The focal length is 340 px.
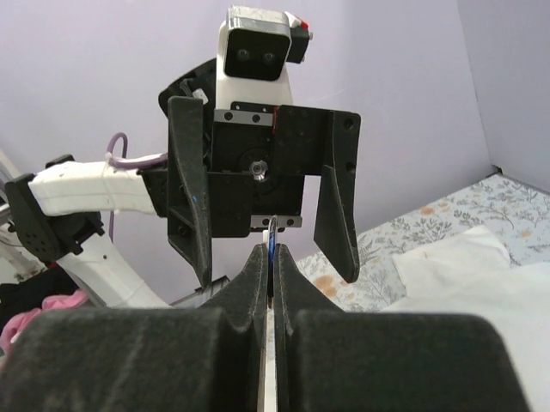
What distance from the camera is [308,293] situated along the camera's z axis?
9.1cm

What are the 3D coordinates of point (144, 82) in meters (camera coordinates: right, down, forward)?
(-0.271, -0.264, 0.697)

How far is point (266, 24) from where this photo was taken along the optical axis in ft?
0.714

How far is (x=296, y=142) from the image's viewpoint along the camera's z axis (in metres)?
0.250

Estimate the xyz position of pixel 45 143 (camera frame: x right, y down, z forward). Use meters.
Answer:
(-0.499, -0.143, 0.724)

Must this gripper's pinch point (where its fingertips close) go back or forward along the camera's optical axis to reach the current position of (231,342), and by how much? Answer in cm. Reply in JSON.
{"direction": "back", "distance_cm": 10.7}

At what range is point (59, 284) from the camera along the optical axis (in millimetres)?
888

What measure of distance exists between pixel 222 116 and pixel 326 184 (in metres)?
0.089

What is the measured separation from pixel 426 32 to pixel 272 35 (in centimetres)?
65.7

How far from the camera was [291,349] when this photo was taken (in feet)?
0.133

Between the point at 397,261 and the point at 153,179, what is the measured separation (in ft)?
1.671

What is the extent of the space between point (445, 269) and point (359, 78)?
17.32 inches

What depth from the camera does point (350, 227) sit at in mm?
211

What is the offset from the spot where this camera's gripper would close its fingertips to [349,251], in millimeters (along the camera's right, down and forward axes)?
(46, 6, 53)

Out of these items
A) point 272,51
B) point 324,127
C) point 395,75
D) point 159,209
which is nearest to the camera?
point 272,51

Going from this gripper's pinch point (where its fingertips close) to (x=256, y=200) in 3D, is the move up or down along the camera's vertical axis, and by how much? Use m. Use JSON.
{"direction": "up", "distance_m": 0.027}

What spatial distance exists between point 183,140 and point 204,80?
0.106 metres

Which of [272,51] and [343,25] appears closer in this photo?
[272,51]

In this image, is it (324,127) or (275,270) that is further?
(324,127)

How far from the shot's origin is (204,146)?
0.754 ft

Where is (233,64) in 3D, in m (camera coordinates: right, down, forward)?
(-0.030, -0.104, 0.240)

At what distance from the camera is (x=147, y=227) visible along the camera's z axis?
0.836 meters

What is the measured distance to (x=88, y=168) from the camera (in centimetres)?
40.8

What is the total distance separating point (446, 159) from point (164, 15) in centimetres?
71.1

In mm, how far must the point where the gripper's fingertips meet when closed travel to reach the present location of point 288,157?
119

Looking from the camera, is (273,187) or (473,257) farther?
(473,257)

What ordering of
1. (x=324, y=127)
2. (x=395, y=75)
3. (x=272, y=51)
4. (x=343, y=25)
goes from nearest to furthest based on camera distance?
1. (x=272, y=51)
2. (x=324, y=127)
3. (x=343, y=25)
4. (x=395, y=75)
